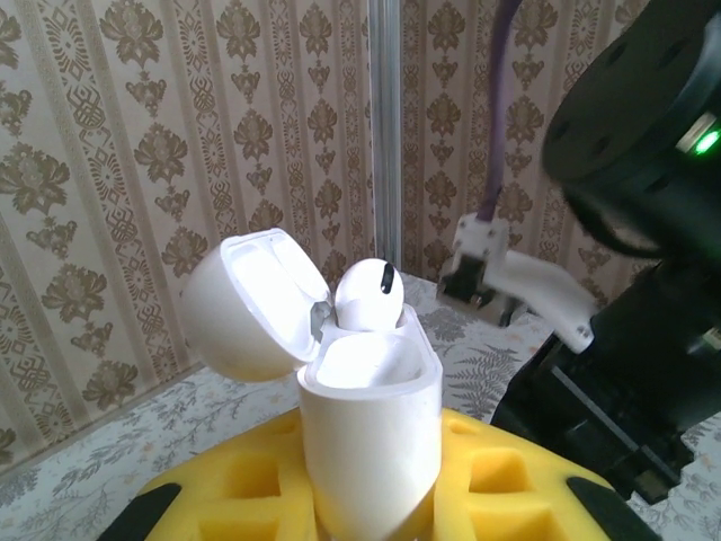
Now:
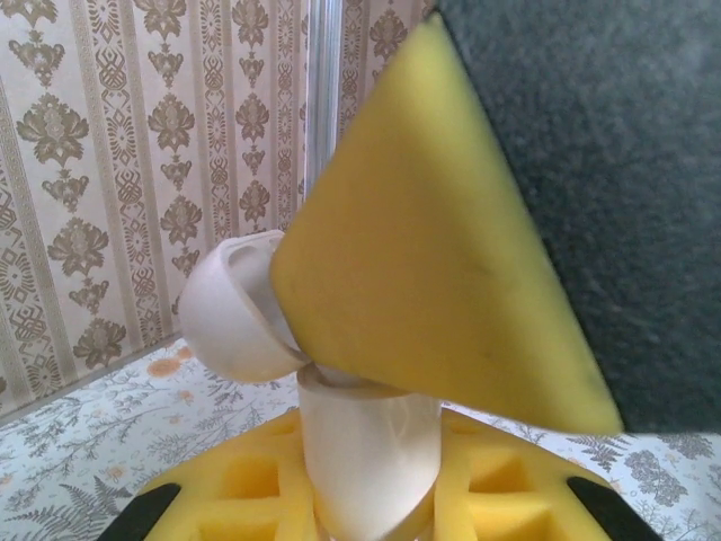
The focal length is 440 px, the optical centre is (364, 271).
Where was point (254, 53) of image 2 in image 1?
[320, 61]
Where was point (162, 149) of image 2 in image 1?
[247, 159]
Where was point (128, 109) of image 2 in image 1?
[218, 127]
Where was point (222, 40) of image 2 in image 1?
[292, 53]
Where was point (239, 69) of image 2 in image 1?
[308, 78]
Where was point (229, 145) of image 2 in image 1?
[303, 150]
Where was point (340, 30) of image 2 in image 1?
[399, 28]
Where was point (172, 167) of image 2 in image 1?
[256, 174]
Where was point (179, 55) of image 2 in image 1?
[256, 73]
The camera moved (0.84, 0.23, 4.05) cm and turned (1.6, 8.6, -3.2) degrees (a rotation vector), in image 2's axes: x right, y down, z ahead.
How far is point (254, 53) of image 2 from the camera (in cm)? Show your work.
Match in image 1: (320, 61)
Lens distortion: small
Corrected for the turn = (320, 61) rotated by (-1.6, -8.6, 3.2) degrees = (265, 67)
Shift in y = 67 - 53 = 14 px
Pixels from centre = 67 - 271 = -204 px
Depth = (focal length * move down - pixels from centre * move ahead) / shift = (440 * 0.23 - (-204) * 4.05) / 14 = (101.2 - (-826.2)) / 14 = 927.4 / 14 = 66.2 cm
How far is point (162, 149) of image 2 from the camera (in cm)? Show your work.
Match in image 1: (247, 159)
Lens distortion: small
Corrected for the turn = (247, 159) rotated by (-1.6, -8.6, 3.2) degrees = (181, 158)
Shift in x = 181 - 162 = 19 px
Pixels from centre = 181 - 364 = -183 px
Depth = (focal length * move right - pixels from centre * move ahead) / shift = (440 * 0.84 - (-183) * 4.05) / 19 = (369.6 - (-741.15)) / 19 = 1110.75 / 19 = 58.5 cm
